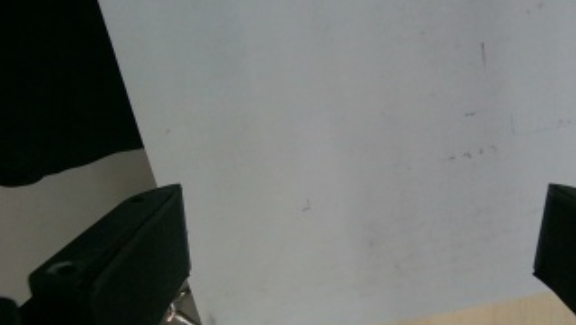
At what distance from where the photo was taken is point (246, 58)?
0.870 ft

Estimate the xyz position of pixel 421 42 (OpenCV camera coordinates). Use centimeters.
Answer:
(8.8, -7.9, 25.3)

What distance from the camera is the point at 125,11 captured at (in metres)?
0.267

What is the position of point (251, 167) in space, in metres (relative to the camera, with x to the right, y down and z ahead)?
(-0.024, 0.003, 0.278)

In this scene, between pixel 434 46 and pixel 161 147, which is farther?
pixel 161 147

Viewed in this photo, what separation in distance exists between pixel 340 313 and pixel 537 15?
248 mm

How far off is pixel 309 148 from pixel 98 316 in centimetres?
21.7

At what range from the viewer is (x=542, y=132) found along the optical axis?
10.08 inches

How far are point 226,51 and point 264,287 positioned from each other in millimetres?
171

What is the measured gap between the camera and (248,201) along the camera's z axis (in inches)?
11.14

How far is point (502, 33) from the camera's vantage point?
0.247 m

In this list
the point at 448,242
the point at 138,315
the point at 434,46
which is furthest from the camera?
the point at 448,242

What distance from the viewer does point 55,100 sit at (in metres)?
0.412

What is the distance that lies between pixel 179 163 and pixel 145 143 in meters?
0.027

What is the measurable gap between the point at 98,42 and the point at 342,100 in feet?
0.867

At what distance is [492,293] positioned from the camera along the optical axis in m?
0.279

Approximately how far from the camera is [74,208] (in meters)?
1.019

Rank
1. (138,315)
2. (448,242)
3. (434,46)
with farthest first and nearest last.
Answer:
(448,242)
(434,46)
(138,315)

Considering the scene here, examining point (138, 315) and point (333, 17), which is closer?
point (138, 315)

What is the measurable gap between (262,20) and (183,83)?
6.8 cm

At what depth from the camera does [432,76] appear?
256 millimetres

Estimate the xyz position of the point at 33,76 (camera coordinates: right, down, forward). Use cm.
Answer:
(-24.4, -8.2, 40.4)
